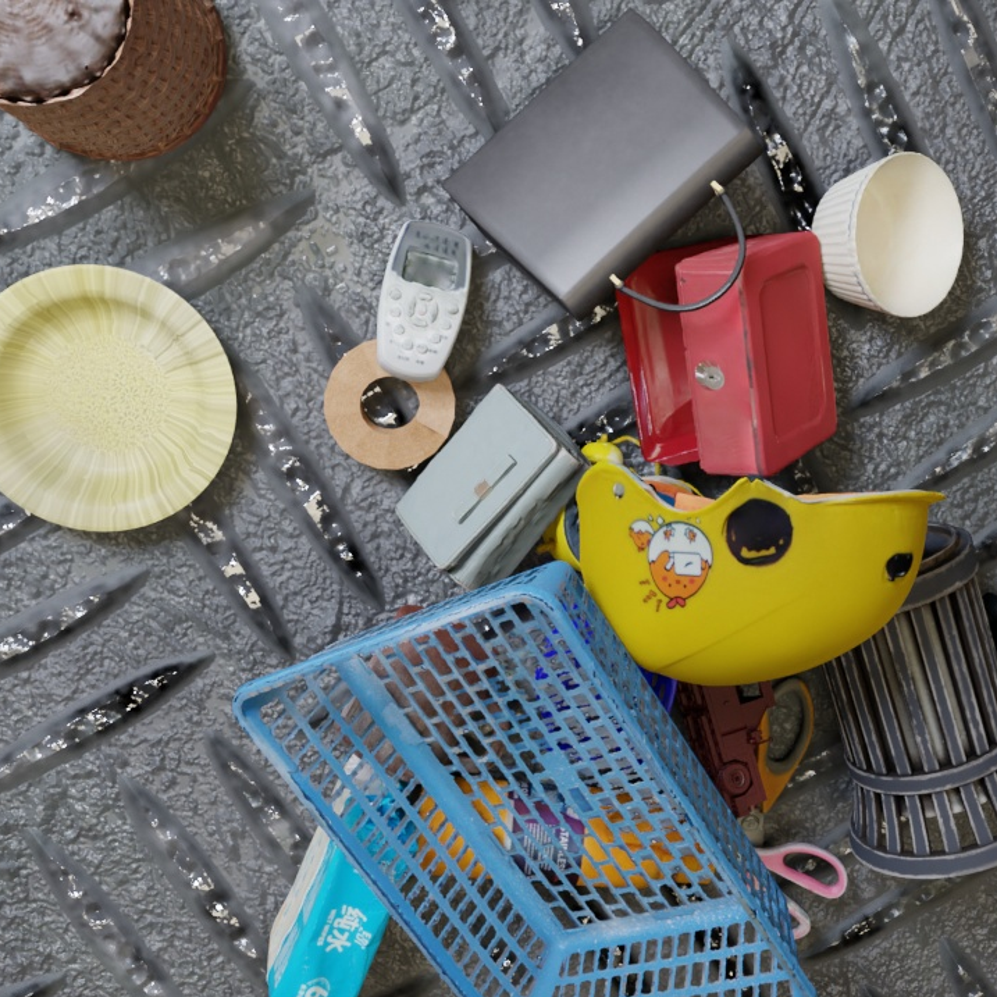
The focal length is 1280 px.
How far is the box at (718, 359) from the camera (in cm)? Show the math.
Opposite edges: (728, 239), (728, 475)
Real size ≈ 16.7 cm
Size in pixels = 475 - 239 = 236 px
Distance from the camera = focal length · real size / size in pixels = 1280 · 16.7 / 236 = 90.6 cm
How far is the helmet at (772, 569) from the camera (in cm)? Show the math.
Opposite edges: (554, 541), (912, 583)
Real size ≈ 23.8 cm
Size in pixels = √((912 - 554)² + (583 - 541)²) = 360 px
Distance from the camera = focal length · real size / size in pixels = 1280 · 23.8 / 360 = 84.6 cm
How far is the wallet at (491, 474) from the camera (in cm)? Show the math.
Opposite edges: (551, 419), (435, 565)
Real size ≈ 13.5 cm
Size in pixels = √((551 - 435)² + (565 - 419)²) = 186 px
Distance from the camera = focal length · real size / size in pixels = 1280 · 13.5 / 186 = 92.9 cm
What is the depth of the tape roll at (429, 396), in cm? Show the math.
Opposite edges: (323, 405), (455, 405)
Real size ≈ 9.6 cm
Size in pixels = 455 - 323 = 132 px
Distance from the camera = focal length · real size / size in pixels = 1280 · 9.6 / 132 = 93.1 cm
